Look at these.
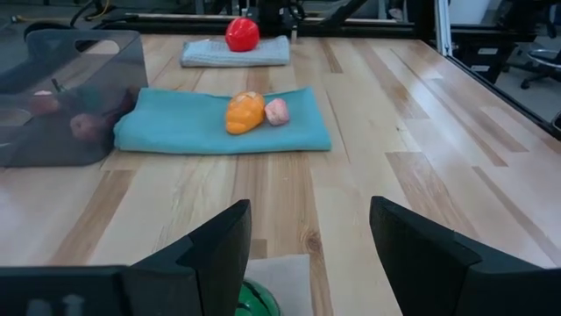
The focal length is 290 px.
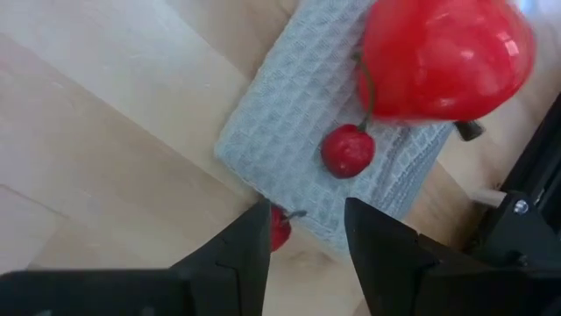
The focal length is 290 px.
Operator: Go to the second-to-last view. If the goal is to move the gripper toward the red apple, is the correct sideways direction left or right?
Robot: Left
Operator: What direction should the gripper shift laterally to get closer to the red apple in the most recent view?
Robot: Right
